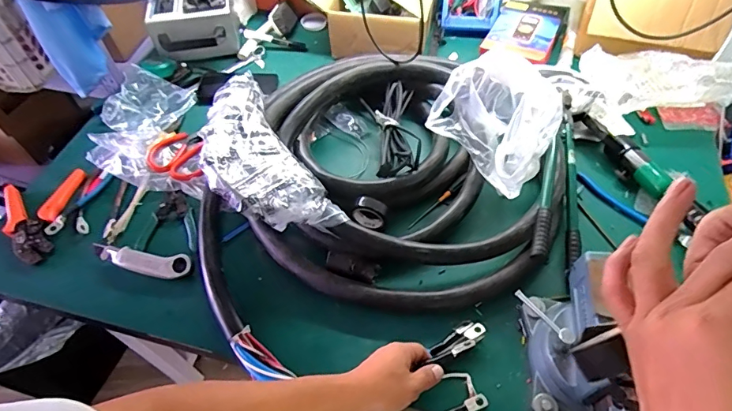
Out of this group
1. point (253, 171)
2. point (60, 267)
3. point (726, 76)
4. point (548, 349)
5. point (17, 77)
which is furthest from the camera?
point (17, 77)

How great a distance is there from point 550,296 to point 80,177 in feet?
2.713

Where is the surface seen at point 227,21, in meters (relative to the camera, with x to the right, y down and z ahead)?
(-0.298, -0.395, 0.986)

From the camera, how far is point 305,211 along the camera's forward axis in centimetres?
67.3

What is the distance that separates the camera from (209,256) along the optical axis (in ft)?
2.240

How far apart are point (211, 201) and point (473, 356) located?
19.00 inches

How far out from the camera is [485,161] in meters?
0.765

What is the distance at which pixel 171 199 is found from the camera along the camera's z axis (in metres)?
0.799

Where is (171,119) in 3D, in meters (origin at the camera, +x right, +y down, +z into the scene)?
(-0.392, -0.174, 0.928)

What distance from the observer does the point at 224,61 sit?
1037 millimetres

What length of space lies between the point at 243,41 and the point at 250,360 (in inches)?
28.92

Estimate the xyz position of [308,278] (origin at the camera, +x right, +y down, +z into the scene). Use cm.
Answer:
(-8.5, 10.9, 68.1)

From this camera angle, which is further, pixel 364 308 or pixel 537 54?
pixel 537 54

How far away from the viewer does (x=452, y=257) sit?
68.1 centimetres

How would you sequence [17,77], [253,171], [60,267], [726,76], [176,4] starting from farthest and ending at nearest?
1. [17,77]
2. [176,4]
3. [726,76]
4. [60,267]
5. [253,171]

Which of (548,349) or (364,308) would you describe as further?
(364,308)

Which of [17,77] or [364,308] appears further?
[17,77]

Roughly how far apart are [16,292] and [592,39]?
1.122 metres

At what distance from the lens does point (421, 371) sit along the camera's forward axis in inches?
21.03

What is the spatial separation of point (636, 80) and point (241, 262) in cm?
79.1

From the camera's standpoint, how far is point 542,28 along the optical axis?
3.197 feet

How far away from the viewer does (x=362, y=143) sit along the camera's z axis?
879 mm

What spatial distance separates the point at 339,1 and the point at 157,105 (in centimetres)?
44.6
